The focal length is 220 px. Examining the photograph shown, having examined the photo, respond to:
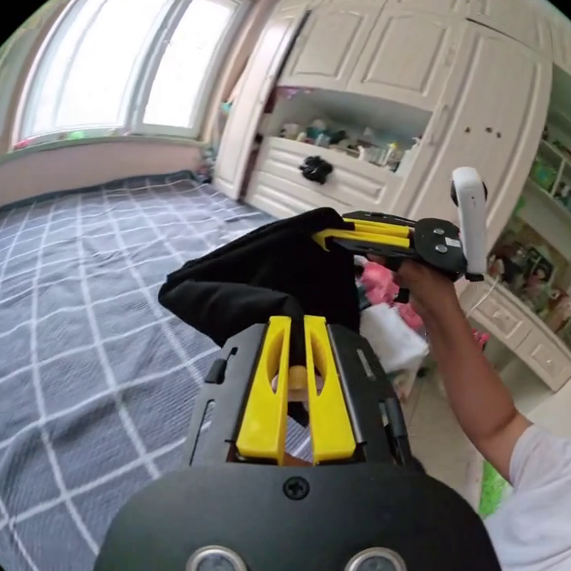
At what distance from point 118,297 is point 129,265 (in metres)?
0.209

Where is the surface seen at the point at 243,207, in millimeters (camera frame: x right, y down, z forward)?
(-338, -629, 1752)

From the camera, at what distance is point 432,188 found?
943mm

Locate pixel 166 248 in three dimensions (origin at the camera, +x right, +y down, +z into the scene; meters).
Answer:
(-0.581, -0.193, 1.013)

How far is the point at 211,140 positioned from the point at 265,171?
33.84 inches

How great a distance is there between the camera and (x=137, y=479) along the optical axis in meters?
0.267

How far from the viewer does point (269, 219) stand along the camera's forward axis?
1629 millimetres

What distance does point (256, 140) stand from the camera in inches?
62.21

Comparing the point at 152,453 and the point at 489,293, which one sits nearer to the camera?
the point at 152,453

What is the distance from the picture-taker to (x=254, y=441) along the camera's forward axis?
5.8 centimetres

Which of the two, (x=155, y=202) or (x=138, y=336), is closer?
(x=138, y=336)

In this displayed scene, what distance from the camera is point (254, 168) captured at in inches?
66.64

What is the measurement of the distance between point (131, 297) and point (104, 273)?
0.220 metres

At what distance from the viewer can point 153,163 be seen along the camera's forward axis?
173.4cm

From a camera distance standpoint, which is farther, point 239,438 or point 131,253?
point 131,253

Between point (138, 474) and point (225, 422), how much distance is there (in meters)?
0.467

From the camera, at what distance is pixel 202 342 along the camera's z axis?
0.637 metres

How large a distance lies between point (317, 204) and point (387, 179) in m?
0.471

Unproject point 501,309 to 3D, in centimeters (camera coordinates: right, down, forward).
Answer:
(112.9, 8.1, 83.3)

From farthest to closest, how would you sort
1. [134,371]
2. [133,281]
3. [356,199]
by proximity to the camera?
[356,199] → [133,281] → [134,371]

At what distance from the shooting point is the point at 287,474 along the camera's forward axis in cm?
4.3

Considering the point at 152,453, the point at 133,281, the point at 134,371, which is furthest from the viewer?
the point at 133,281

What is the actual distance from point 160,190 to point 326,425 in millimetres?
2172
